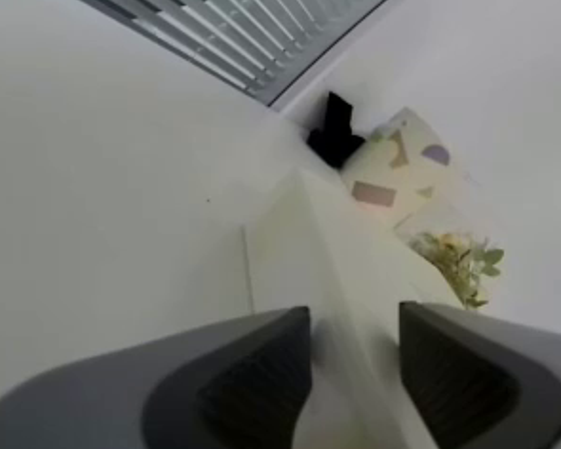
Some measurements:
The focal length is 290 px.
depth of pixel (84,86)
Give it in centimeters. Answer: 16.0 centimeters
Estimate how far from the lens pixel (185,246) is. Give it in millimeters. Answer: 156 millimeters
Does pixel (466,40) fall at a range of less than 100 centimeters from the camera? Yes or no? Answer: yes
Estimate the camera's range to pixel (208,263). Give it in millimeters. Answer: 160 millimeters
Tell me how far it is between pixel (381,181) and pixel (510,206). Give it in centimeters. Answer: 32.0 centimeters
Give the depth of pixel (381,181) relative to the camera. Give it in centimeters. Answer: 47.2 centimeters
